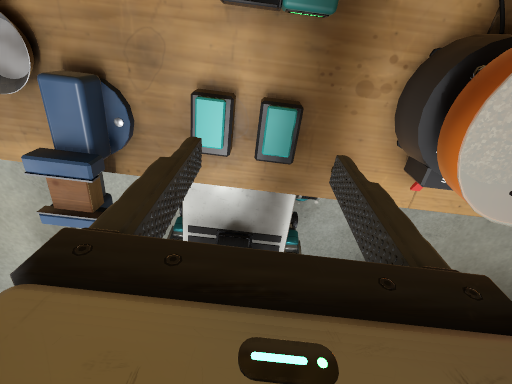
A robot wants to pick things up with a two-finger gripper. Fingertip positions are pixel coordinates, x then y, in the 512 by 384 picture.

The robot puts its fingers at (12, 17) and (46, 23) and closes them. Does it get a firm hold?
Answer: No

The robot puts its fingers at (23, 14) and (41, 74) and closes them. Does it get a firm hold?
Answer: No

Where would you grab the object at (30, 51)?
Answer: [[13, 44], [51, 45]]

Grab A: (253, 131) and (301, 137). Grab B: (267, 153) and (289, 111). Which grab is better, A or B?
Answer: A

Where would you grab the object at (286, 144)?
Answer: [[253, 129], [302, 135]]

